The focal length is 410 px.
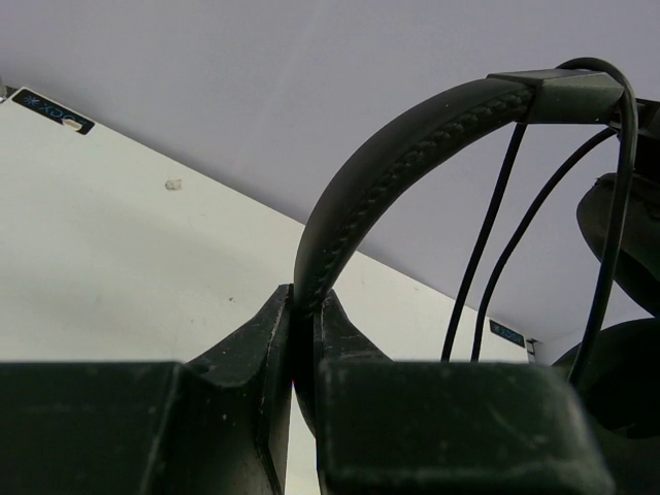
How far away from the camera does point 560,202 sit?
25.26 inches

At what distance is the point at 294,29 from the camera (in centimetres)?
50.7

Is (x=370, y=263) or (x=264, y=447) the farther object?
(x=370, y=263)

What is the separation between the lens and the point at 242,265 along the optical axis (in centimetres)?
66.4

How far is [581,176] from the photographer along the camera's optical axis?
1.965 ft

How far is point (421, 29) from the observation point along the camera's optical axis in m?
0.482

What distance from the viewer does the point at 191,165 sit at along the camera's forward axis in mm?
719

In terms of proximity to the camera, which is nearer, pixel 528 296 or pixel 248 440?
pixel 248 440

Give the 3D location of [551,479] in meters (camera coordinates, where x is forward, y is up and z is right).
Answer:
(0.029, -0.016, 0.016)

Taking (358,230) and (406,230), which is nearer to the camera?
(358,230)

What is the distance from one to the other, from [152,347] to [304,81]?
1.361ft

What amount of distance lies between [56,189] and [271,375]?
0.631m

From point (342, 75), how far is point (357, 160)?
48.5 centimetres

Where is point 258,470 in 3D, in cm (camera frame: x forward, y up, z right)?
(7.3, -4.0, -1.2)

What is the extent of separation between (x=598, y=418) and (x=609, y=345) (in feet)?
0.095

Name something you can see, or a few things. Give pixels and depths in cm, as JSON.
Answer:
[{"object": "rounded ear cup", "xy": [597, 215], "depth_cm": 13.3}, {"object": "headband", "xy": [402, 170], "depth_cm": 10.0}]

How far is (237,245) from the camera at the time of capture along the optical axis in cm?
67.8

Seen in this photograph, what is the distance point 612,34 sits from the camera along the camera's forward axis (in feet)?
1.480
